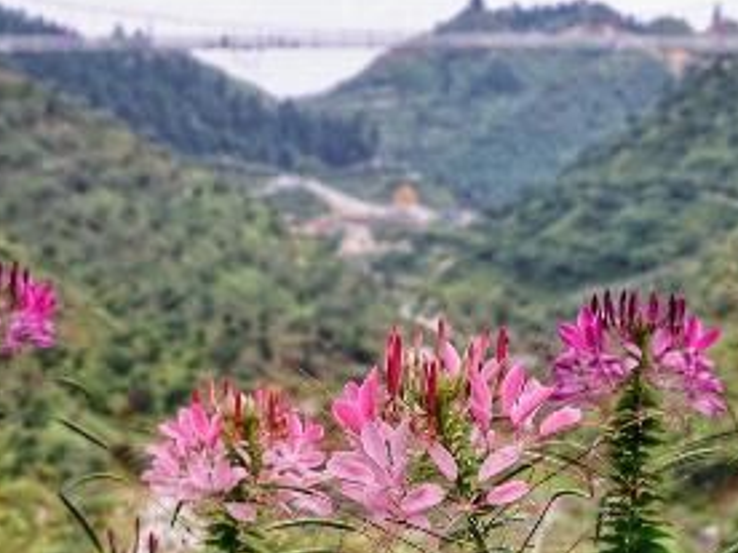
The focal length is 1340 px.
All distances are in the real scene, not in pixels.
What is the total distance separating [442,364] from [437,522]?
10 centimetres

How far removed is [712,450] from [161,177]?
2634cm

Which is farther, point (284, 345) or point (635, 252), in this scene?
point (635, 252)

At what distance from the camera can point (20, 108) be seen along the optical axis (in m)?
27.3

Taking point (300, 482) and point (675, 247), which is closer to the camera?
point (300, 482)

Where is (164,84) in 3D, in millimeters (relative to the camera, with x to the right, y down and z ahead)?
(-8559, -8051, 55871)

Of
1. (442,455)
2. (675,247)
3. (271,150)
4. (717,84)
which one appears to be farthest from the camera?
(271,150)

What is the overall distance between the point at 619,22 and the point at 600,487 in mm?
76448

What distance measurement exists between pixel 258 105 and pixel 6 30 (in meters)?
14.0

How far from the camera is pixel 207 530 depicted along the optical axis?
3.84 feet

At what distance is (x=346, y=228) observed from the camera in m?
41.8

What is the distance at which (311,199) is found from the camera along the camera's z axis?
47719 mm

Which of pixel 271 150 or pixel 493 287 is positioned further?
pixel 271 150

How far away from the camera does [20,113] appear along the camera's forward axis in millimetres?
27051

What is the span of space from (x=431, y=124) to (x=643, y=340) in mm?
71218

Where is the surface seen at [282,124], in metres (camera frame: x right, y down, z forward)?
(-4.05, -7.09, 62.28)

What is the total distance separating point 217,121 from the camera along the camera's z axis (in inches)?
2264

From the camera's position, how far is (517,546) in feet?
2.95

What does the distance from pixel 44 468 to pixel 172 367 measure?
3.90 m

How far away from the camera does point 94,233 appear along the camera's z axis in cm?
2156

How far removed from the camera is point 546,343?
3.65 ft

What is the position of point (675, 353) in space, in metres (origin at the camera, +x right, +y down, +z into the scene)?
(0.26, 0.07, 1.15)

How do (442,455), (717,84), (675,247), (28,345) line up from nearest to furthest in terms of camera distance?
(442,455)
(28,345)
(675,247)
(717,84)
